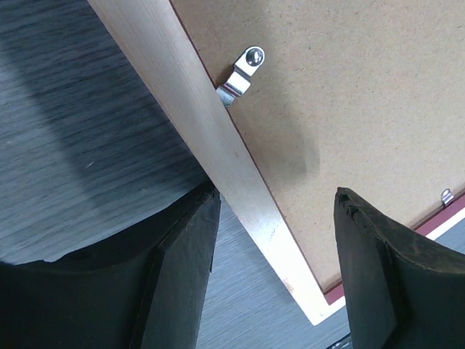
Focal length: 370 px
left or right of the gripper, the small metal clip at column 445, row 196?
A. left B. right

B

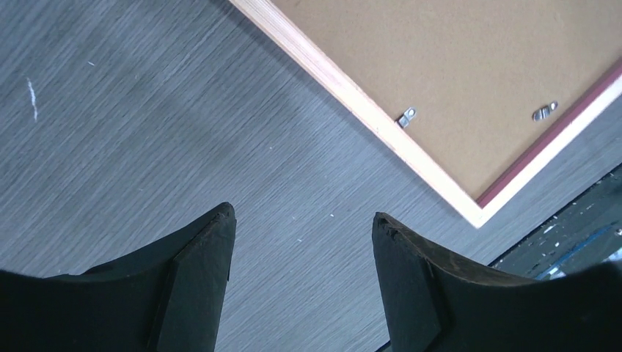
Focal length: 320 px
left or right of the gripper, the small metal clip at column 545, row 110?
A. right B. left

A

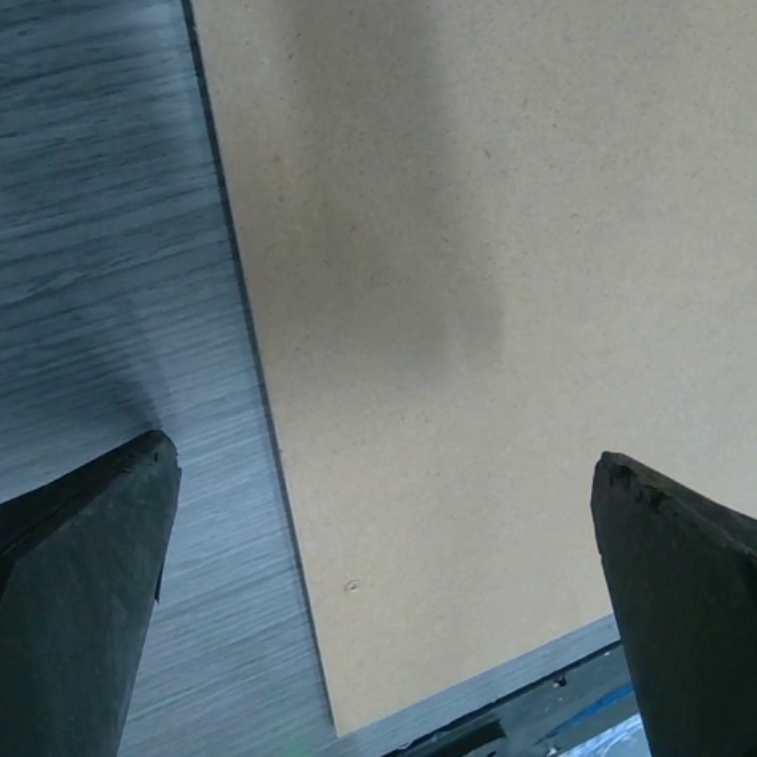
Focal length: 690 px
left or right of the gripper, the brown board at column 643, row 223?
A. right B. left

A

